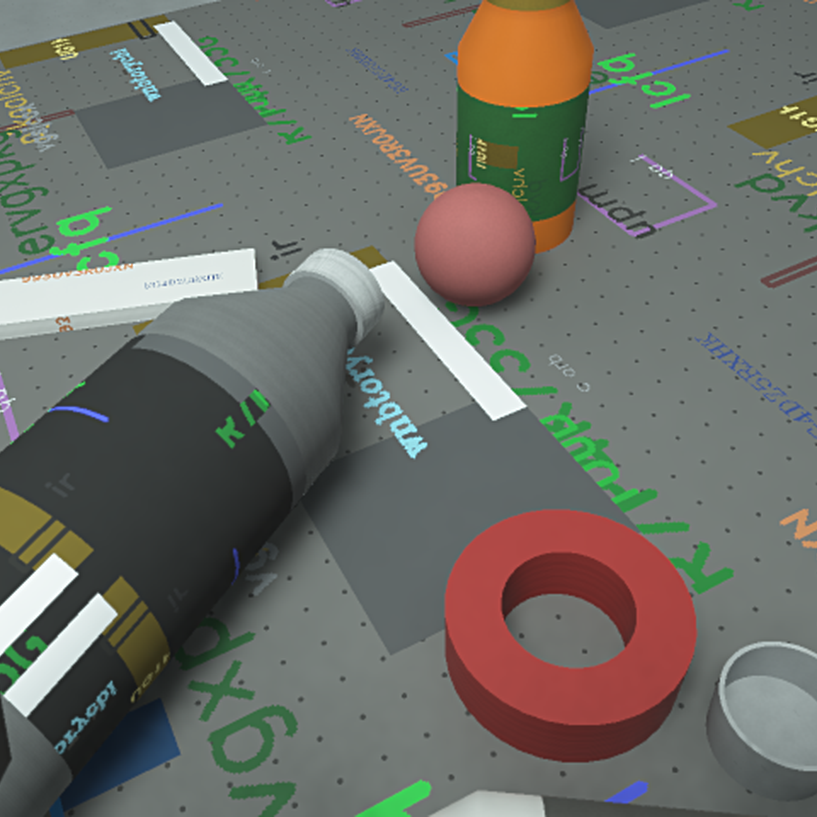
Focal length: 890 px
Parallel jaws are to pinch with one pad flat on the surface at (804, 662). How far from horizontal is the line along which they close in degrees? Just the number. 2
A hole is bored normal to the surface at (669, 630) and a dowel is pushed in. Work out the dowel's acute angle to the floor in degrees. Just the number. 90
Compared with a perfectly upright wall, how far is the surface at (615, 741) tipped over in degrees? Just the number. 0
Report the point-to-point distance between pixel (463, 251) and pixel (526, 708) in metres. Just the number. 0.155
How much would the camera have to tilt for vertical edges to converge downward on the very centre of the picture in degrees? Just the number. 45
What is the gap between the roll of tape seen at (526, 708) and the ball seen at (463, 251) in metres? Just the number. 0.096
